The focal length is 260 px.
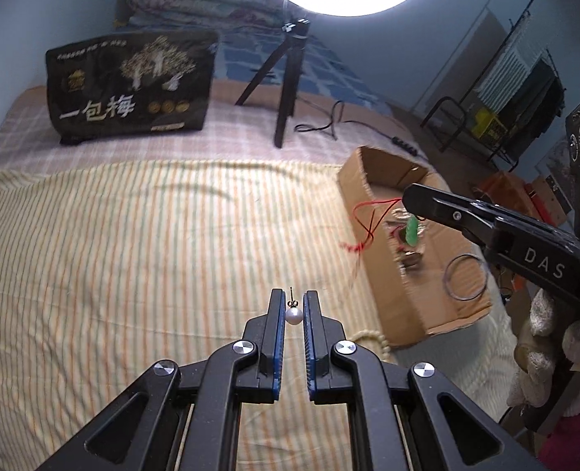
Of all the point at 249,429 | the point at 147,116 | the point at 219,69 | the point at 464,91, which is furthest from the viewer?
the point at 464,91

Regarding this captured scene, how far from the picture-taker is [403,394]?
0.205 ft

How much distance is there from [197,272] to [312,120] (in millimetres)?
373

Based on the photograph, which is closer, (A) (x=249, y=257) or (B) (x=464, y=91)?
(A) (x=249, y=257)

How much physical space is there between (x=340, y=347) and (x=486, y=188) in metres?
1.89

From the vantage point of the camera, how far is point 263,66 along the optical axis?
1.126 ft

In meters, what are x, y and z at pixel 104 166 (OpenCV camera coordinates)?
(-0.226, -0.084, 0.244)

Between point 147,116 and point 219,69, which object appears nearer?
point 147,116

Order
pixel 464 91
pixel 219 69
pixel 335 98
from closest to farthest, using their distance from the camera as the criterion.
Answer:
1. pixel 219 69
2. pixel 335 98
3. pixel 464 91

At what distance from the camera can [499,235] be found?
81 mm

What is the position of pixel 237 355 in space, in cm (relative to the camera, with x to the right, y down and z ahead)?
(-1.7, 3.9, 7.6)

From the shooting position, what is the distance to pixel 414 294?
0.30 meters

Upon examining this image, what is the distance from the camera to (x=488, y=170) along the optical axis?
207.6 cm

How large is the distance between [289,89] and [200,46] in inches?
5.86

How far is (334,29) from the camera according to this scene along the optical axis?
4.025 feet

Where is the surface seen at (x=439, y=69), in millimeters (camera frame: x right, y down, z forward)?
(1242, -1378, 1530)

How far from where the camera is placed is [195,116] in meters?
0.32

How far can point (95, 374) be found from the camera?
14.2cm

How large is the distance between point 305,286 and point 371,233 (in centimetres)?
9.5

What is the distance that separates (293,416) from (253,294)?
0.12m

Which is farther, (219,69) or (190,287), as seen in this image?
(219,69)

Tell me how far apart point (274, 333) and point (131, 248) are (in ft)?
0.64

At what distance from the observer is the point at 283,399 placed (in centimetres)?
19.1
